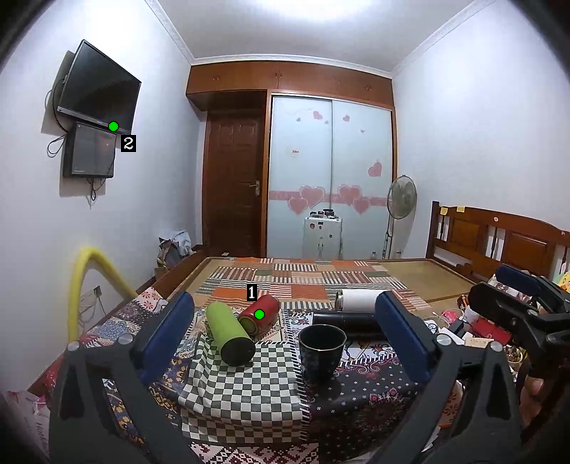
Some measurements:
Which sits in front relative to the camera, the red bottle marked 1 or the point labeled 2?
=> The red bottle marked 1
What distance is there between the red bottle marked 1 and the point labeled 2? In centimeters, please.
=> 139.2cm
